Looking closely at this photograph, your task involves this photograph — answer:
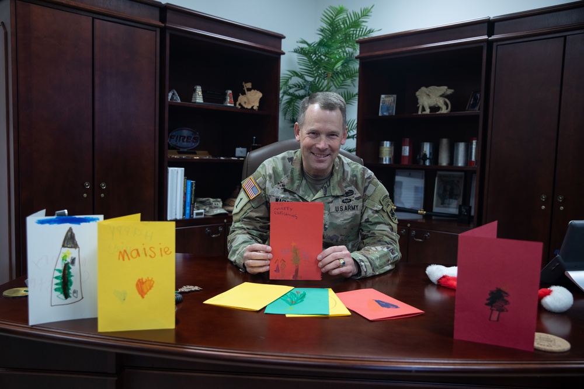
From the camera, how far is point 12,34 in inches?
86.6

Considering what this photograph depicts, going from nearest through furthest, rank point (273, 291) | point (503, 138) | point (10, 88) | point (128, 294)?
point (128, 294) < point (273, 291) < point (10, 88) < point (503, 138)

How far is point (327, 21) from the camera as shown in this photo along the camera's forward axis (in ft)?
12.8

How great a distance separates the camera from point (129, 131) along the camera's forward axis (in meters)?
2.62

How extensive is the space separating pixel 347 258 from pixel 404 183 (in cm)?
228

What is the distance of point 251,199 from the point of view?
1.72 metres

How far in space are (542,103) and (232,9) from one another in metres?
2.35

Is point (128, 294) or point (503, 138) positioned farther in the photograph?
point (503, 138)

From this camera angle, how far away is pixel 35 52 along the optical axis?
89.4 inches

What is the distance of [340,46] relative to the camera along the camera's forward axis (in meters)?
3.62

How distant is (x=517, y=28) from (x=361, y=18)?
146cm

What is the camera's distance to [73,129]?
2418 mm

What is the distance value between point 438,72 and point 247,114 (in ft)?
4.83

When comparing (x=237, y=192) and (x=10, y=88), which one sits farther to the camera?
(x=237, y=192)

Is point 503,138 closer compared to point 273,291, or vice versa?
point 273,291

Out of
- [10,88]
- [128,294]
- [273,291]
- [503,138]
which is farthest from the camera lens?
[503,138]

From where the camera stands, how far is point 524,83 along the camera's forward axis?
2629 mm

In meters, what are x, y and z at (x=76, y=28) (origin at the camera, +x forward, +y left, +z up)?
(2.38, 1.13, 0.87)

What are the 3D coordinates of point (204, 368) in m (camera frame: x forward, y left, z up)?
(0.94, 0.18, -0.36)

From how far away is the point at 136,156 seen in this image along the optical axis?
266 centimetres

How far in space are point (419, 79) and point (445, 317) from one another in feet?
9.09

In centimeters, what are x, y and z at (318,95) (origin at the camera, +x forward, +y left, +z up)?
(173, -10, 38)

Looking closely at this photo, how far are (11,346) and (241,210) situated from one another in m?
0.87
